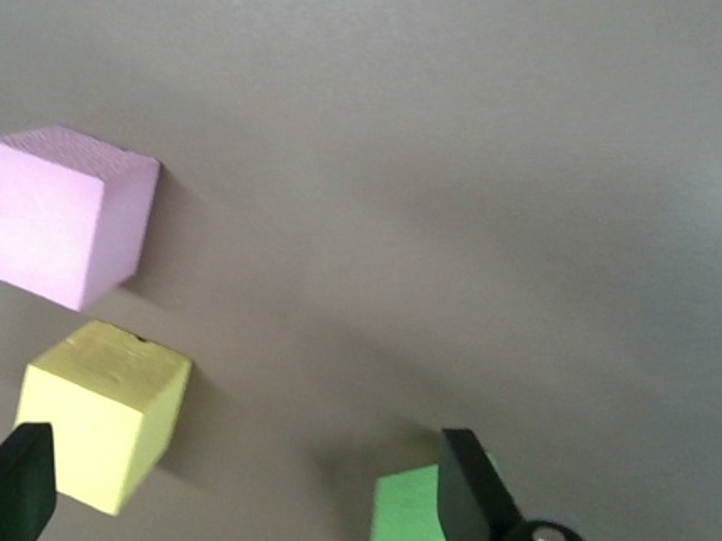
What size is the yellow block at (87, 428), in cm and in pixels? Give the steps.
Actual size ~ 8.3 cm
Edges: (62, 492), (126, 333)
Apparent size = sqrt((126 - 62)**2 + (492 - 333)**2) = 171 px
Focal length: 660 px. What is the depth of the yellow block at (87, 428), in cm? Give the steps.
Distance = focal length * actual size / apparent size = 660 * 8.3 / 171 = 32.0 cm
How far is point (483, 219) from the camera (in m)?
0.306
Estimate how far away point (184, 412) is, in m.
0.361
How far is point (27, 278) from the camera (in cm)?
29.7
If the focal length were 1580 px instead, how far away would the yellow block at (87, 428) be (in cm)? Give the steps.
Distance = focal length * actual size / apparent size = 1580 * 8.3 / 171 = 76.7 cm
